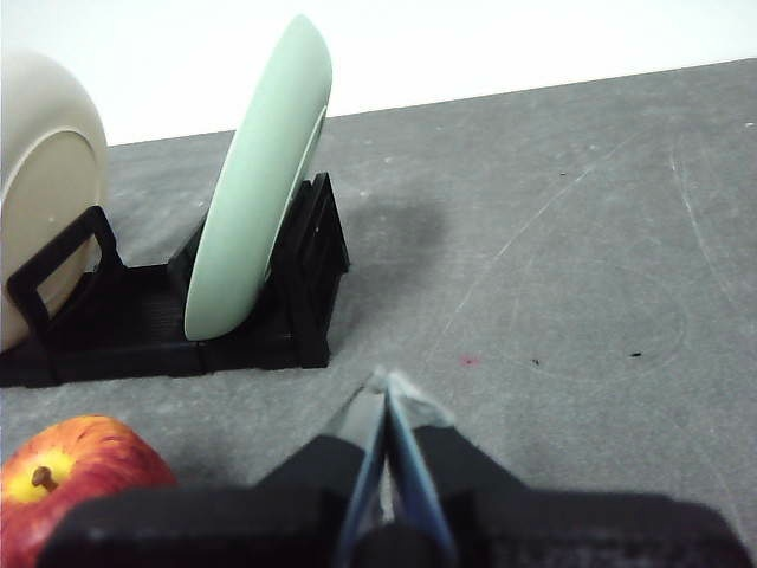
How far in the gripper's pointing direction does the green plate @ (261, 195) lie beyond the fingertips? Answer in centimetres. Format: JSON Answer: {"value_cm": 12.1}
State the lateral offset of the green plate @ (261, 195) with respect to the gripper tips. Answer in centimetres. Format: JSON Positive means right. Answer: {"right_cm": -5.6}
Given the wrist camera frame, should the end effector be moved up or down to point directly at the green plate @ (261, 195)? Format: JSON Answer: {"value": "up"}
